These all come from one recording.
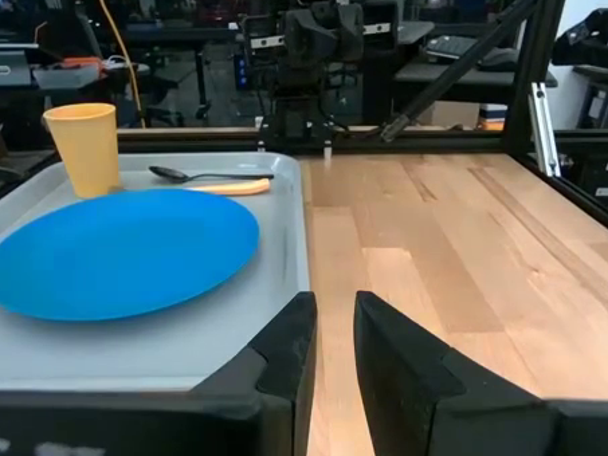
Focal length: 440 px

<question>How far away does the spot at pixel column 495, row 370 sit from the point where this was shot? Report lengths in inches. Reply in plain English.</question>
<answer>About 11.9 inches.</answer>
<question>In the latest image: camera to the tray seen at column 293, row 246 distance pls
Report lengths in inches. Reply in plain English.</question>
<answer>I'd estimate 16.7 inches.</answer>
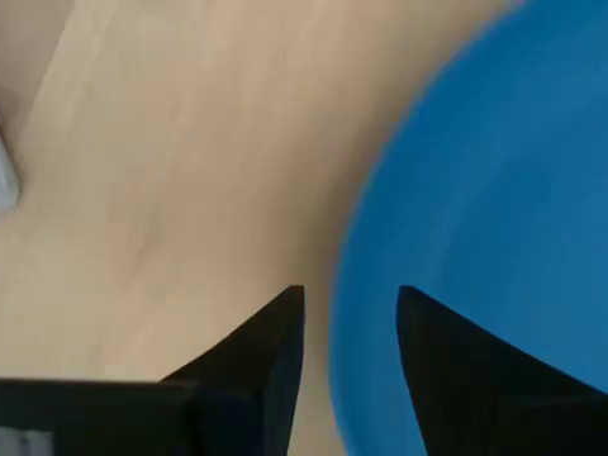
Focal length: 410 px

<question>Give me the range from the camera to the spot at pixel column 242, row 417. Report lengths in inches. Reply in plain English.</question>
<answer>Somewhere near 2.1 inches.</answer>
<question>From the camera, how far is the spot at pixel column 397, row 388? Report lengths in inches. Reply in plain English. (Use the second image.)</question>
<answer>I'd say 5.8 inches.</answer>
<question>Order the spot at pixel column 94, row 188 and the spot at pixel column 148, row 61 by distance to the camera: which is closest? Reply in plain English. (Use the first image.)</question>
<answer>The spot at pixel column 94, row 188 is closest.</answer>
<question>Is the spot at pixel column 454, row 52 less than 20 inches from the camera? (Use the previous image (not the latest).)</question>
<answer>No</answer>
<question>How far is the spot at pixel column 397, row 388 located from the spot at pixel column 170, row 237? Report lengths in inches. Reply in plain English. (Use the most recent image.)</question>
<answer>Just about 3.8 inches.</answer>
